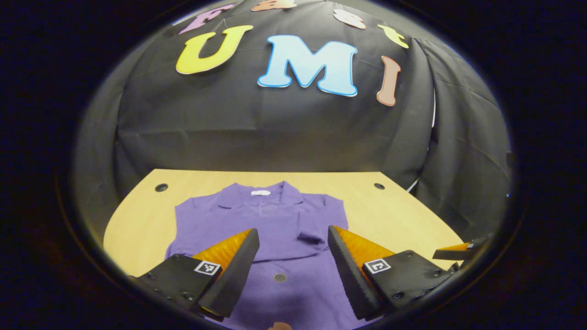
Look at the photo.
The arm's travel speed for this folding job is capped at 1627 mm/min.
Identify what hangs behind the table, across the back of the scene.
It is a black curtain with colorful letters on it.

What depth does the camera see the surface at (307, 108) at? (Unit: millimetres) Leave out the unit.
501

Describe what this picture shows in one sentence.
A fisheye view shows a two-fingered gripper over a purple collared garment on a pale wooden table, with colorful letters on a black curtain behind it.

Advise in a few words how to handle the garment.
Pinch the fabric gently, avoid snagging.

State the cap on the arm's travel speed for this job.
The arm's travel speed is capped at 1627 mm/min.

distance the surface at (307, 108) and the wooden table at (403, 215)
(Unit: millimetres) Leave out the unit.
555

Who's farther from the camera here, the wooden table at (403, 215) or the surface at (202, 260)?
wooden table at (403, 215)

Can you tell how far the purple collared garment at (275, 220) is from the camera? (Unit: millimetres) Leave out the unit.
323

